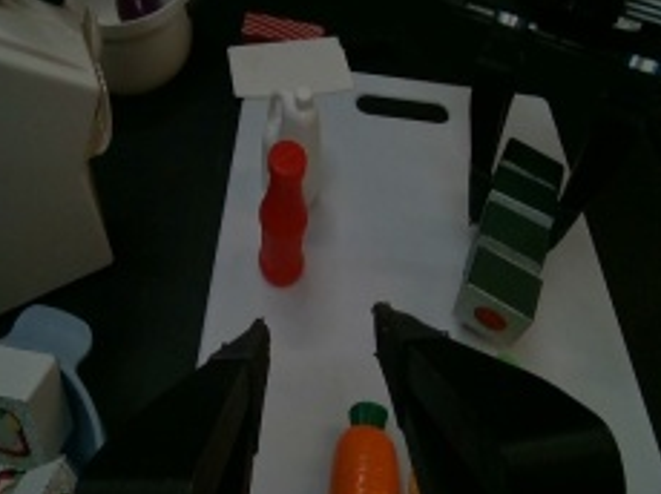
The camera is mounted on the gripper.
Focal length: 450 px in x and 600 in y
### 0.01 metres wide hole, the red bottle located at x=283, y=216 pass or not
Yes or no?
no

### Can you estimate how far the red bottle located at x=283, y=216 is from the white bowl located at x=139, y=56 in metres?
Around 0.189 metres, point to point.

